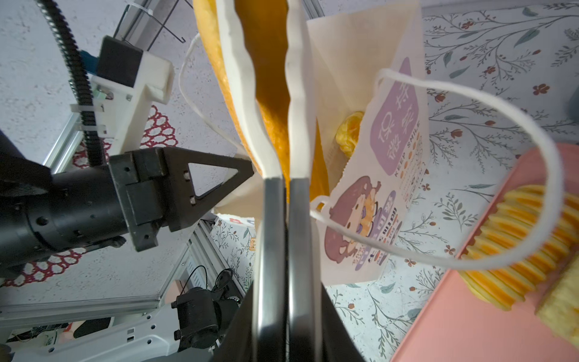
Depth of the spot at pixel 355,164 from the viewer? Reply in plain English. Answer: It's roughly 155 millimetres from the lens.
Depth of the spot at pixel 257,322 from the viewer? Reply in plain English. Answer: It's roughly 58 millimetres from the lens.
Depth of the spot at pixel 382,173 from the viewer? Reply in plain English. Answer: It's roughly 193 millimetres from the lens.
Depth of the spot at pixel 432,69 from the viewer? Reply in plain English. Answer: It's roughly 391 millimetres from the lens.
